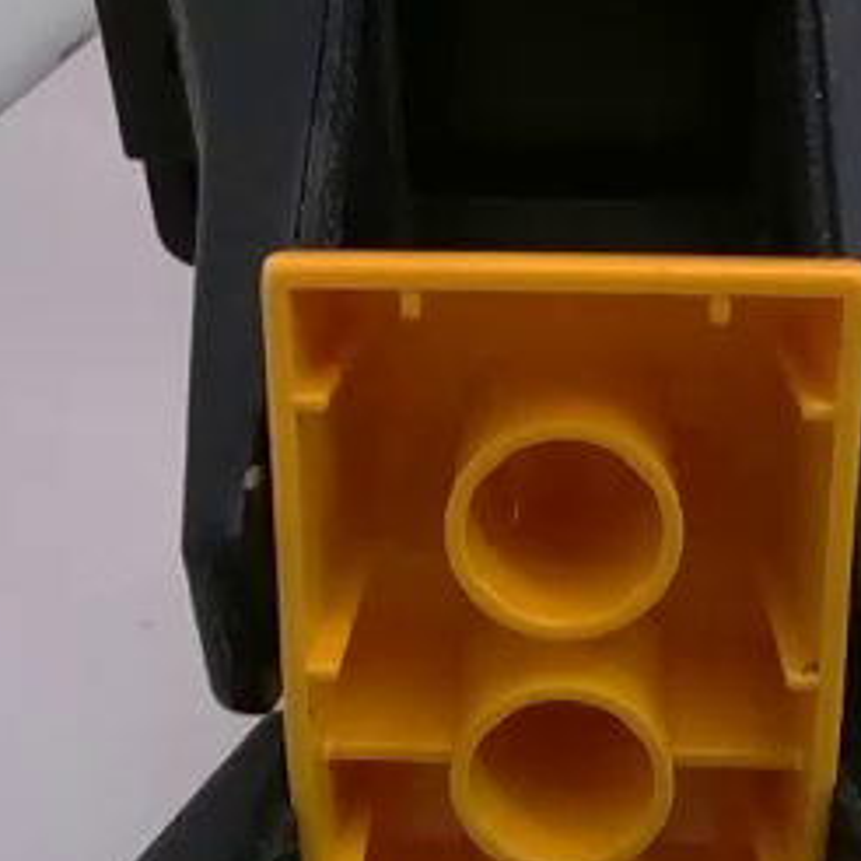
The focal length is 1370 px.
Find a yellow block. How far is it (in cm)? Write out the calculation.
Location: (568, 474)
Edges: (285, 679), (841, 679)
Apparent size = 841 - 285 = 556 px
Actual size ≈ 3.1 cm
Depth = focal length × actual size / apparent size = 1370 × 3.1 / 556 = 7.6 cm
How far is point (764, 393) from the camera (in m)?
0.08
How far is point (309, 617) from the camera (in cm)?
7.7
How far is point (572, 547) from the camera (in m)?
0.08
